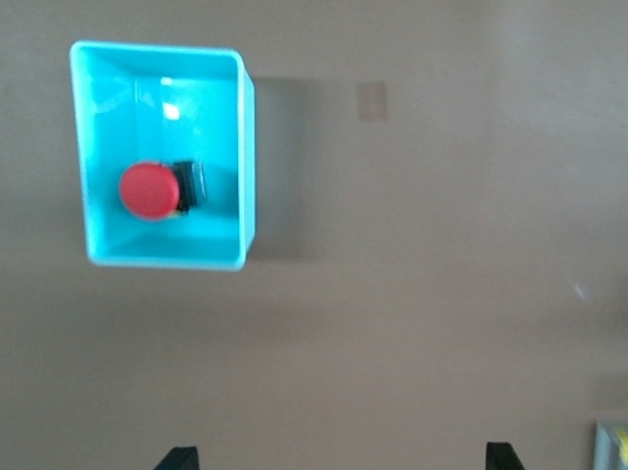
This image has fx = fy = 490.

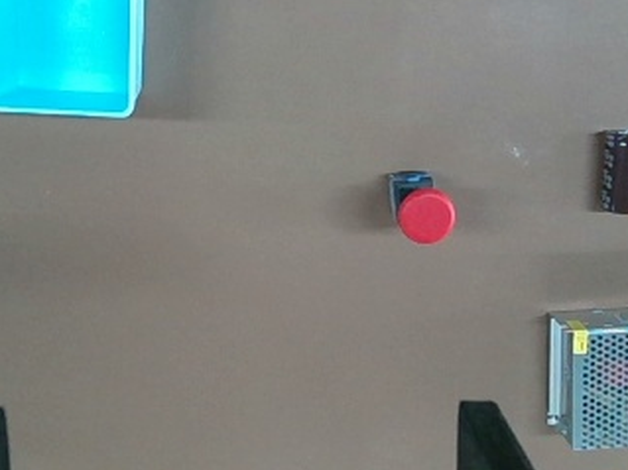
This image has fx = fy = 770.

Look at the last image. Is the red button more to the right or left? Right.
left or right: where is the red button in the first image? Left.
